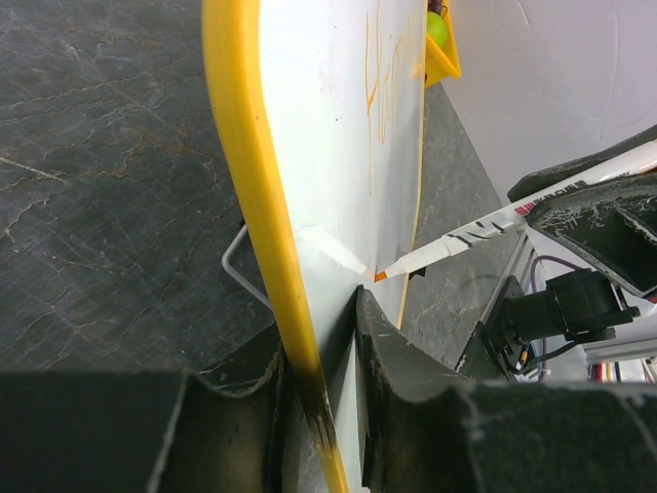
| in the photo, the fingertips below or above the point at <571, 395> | above |
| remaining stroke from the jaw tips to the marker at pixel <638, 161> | 51 mm |
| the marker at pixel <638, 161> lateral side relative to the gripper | right |
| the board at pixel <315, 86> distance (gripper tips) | 83 mm |
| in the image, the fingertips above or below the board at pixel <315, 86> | below |
